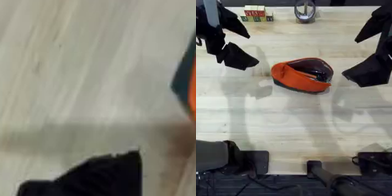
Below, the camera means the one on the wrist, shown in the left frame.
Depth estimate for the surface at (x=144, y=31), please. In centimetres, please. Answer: Depth: 38.4cm.
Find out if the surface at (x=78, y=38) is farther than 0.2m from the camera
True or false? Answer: True.
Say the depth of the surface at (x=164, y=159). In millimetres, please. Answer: Somewhere near 365mm.
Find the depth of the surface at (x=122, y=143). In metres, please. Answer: Somewhere near 0.370m.
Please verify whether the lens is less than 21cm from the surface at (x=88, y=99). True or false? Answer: False.
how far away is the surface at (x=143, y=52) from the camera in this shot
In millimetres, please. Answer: It's 381mm away.
